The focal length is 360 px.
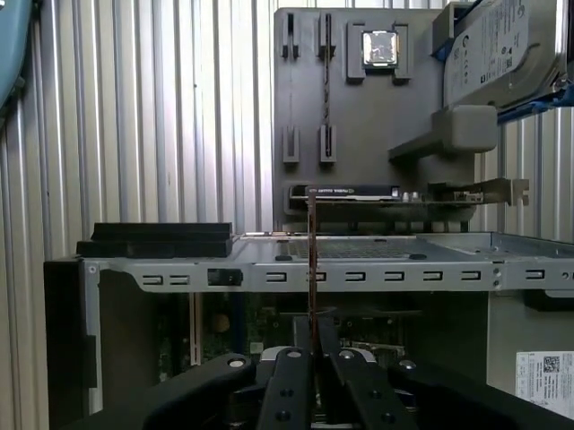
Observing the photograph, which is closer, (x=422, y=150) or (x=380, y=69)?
(x=422, y=150)

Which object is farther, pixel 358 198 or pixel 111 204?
pixel 111 204

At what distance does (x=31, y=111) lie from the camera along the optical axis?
0.356 m

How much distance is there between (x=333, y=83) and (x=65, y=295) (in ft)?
0.959

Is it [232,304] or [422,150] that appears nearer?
[422,150]

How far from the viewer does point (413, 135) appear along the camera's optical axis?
35.8 centimetres

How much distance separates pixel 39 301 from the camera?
0.365 metres

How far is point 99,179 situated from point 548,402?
41.4 cm

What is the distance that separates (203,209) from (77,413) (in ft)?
0.678

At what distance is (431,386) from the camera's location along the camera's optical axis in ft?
0.310

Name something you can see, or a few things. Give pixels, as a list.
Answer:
- ram (310, 251)

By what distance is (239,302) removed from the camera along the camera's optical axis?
354 millimetres

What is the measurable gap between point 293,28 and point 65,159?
10.31 inches

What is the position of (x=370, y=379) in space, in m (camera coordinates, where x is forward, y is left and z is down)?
(0.096, -0.023, 0.044)

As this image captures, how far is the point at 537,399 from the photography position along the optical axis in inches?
8.65

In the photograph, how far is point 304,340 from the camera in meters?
0.135

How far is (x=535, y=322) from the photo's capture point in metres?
0.217

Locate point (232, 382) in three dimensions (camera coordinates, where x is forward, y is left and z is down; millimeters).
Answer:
(100, 16, 46)
